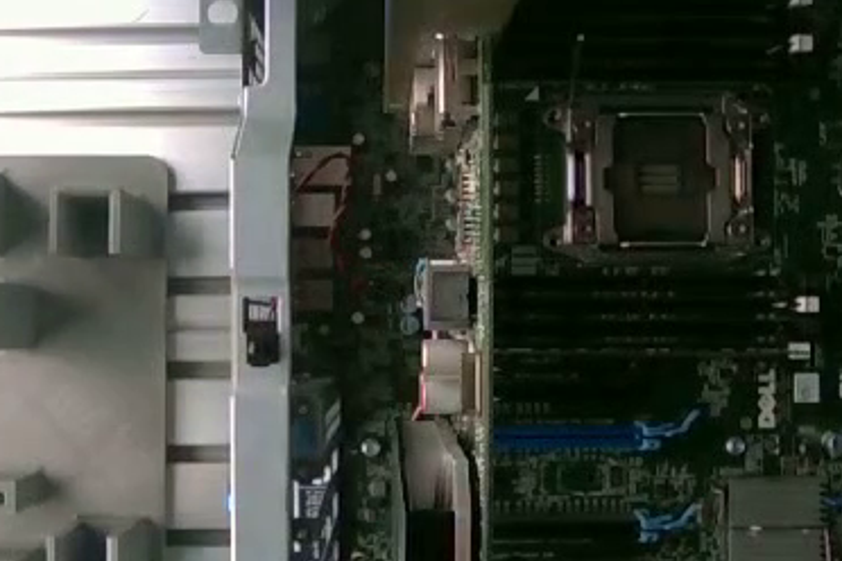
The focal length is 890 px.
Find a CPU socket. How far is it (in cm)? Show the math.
Location: (657, 170)
Edge pixels: (566, 173), (750, 173)
Apparent size = 750 − 566 = 184 px
Real size ≈ 8.3 cm
Distance = focal length × real size / apparent size = 890 × 8.3 / 184 = 40.1 cm
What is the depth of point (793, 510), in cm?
39.8
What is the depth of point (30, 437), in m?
0.42
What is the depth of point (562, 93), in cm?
40.2
